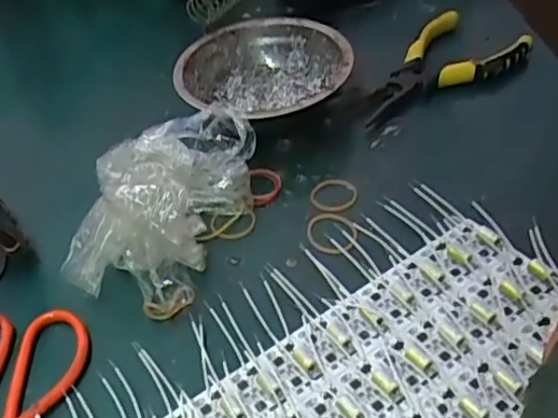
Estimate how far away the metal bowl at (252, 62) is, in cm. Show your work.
Opposite edges: (173, 85), (353, 49)
Real size ≈ 13.7 cm
Size in pixels = √((353 - 173)² + (85 - 49)²) = 184 px
Focal length ≈ 600 px
Depth = focal length × real size / size in pixels = 600 × 13.7 / 184 = 44.7 cm
